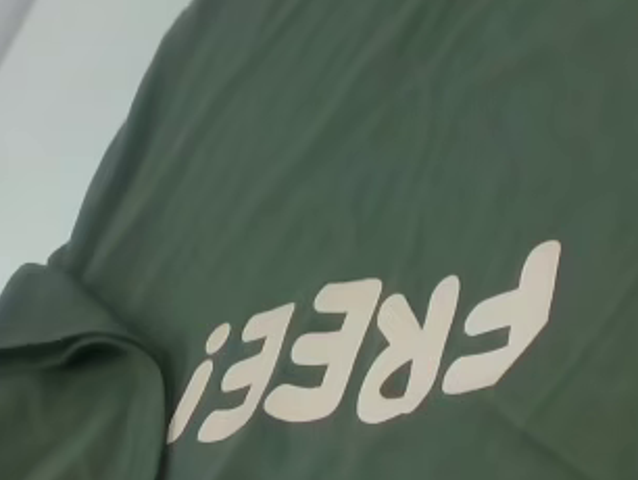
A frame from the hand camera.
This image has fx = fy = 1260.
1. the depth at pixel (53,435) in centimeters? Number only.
51.2
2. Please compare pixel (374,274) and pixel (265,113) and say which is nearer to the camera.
pixel (374,274)
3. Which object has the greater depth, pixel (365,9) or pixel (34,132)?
pixel (34,132)
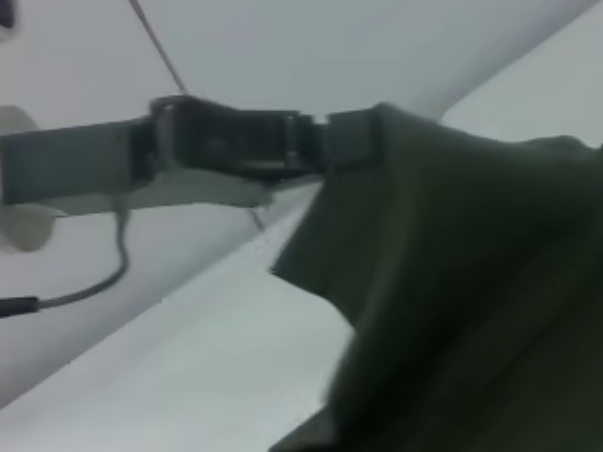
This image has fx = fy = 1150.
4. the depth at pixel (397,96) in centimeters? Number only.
94.2
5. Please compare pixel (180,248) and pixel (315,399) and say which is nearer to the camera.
pixel (315,399)
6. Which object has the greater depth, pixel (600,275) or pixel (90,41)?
pixel (90,41)
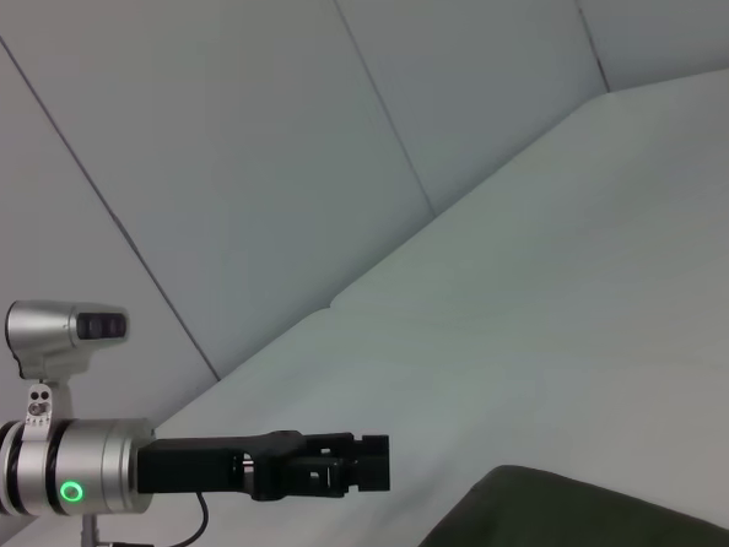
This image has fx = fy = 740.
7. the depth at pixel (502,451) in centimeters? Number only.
51.5
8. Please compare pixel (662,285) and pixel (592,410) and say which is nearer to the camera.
pixel (592,410)
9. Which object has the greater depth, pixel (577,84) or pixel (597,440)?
pixel (577,84)
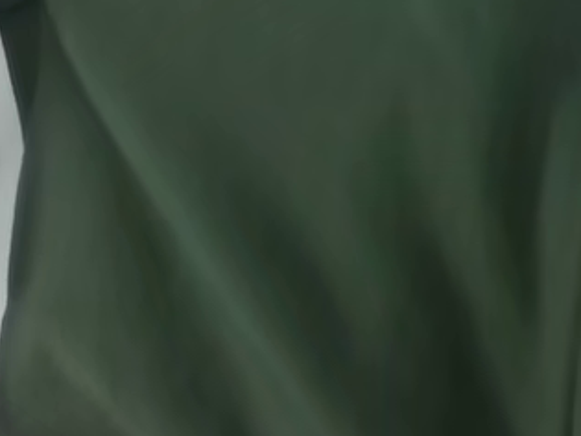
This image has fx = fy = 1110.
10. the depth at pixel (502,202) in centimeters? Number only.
27.3
